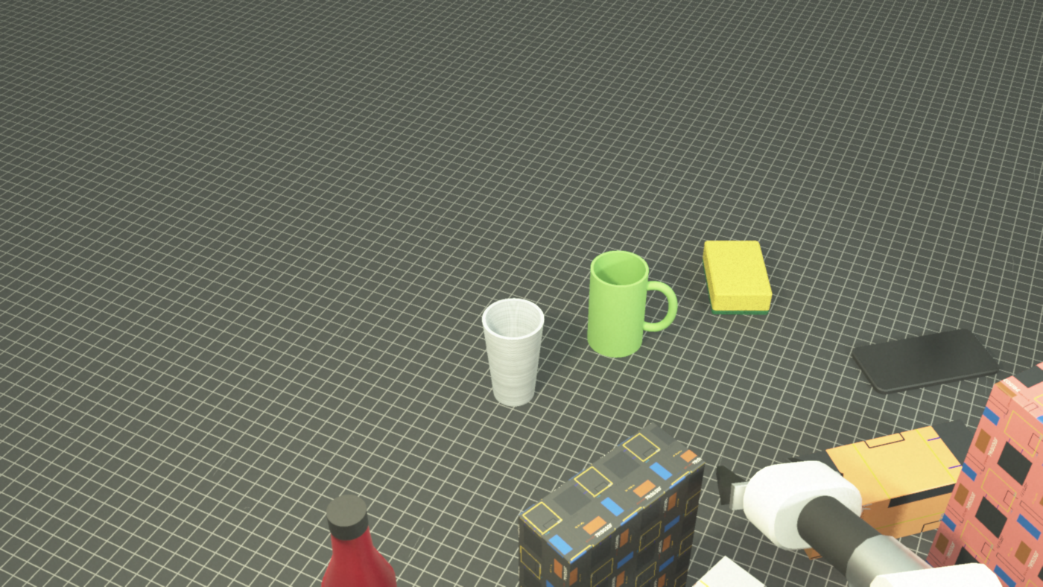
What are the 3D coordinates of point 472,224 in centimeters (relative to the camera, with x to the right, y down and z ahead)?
(-6.6, -9.3, 147.9)

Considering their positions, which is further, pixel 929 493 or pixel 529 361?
pixel 529 361

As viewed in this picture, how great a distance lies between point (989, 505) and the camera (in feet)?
2.92

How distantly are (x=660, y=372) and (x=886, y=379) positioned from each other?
25.5 centimetres

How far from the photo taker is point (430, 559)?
1064 millimetres

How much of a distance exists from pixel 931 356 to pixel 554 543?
0.64 metres

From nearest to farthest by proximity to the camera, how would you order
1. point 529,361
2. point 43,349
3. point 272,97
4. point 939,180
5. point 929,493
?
point 929,493
point 529,361
point 43,349
point 939,180
point 272,97

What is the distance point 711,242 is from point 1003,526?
58.7 cm

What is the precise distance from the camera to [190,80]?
1781mm

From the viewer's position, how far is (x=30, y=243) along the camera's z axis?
4.756ft

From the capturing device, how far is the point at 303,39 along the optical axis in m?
1.89

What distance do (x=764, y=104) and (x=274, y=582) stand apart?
107.7 centimetres

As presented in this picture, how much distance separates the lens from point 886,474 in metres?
1.05

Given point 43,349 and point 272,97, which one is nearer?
point 43,349

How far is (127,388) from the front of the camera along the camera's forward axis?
4.080ft

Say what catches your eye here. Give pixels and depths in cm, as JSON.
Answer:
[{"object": "mug", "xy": [622, 304], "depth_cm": 122.7}, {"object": "cup", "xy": [513, 352], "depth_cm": 115.6}]

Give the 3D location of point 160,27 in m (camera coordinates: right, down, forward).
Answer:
(-0.634, -0.467, 1.922)

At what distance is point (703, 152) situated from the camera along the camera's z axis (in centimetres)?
161.3
